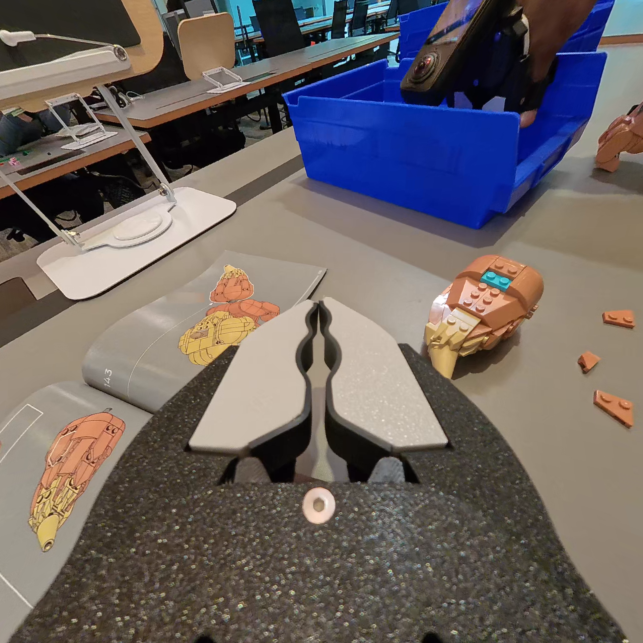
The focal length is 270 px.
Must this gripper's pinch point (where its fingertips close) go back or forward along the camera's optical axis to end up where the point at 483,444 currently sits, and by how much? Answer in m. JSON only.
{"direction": "back", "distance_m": 0.080}

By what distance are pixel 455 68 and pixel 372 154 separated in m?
0.096

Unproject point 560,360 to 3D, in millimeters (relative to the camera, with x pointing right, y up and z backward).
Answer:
(158, -26, -178)

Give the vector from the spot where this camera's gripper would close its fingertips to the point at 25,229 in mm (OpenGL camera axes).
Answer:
(-1530, 467, -1250)

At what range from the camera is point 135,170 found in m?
2.075

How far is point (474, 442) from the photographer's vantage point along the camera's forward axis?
6.4cm

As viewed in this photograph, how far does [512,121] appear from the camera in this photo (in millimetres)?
198

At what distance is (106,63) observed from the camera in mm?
293

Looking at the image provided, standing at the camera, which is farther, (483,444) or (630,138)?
(630,138)

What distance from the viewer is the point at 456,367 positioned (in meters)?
0.184

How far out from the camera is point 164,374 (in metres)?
0.177

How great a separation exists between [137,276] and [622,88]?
0.887 m

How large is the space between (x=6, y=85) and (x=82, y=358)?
26.8 centimetres

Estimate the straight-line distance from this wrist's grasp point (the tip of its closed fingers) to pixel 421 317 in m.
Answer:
0.108

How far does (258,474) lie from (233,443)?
10 mm

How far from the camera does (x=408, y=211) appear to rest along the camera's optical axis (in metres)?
0.321

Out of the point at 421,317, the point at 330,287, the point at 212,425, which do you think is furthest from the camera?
the point at 330,287

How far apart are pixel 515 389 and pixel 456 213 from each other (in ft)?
0.635

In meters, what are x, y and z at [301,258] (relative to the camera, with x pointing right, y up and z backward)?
(-0.021, 0.067, -0.285)

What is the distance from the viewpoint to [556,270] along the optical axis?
23.0 cm

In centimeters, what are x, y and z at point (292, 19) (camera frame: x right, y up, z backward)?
(-25.1, 261.5, -233.6)

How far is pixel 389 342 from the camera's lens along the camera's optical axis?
0.096 m

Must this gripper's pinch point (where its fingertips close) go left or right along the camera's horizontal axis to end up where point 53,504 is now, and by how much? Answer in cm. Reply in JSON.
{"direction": "left", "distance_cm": 13.5}

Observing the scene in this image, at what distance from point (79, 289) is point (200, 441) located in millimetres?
329

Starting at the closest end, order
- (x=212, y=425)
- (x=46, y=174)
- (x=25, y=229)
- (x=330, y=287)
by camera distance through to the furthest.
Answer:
(x=212, y=425), (x=330, y=287), (x=46, y=174), (x=25, y=229)

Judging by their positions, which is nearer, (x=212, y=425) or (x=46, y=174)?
(x=212, y=425)

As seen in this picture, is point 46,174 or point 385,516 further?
point 46,174
